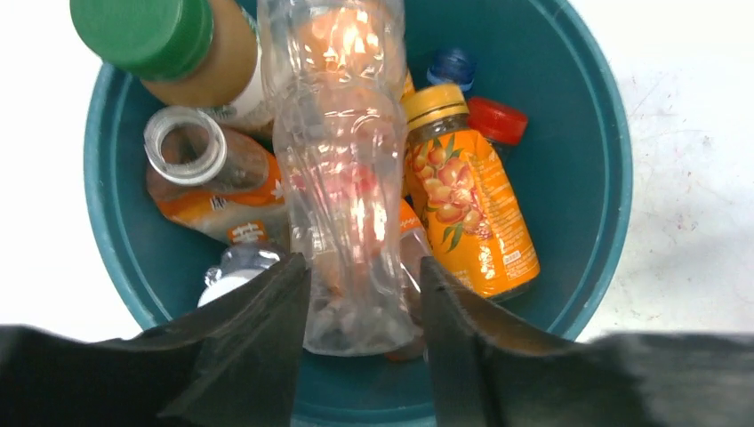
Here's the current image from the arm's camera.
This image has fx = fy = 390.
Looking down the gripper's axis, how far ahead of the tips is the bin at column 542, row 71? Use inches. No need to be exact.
roughly 5 inches
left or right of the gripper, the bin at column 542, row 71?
right
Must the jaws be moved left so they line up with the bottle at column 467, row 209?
no
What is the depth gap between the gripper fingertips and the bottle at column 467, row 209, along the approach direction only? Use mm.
roughly 44 millimeters
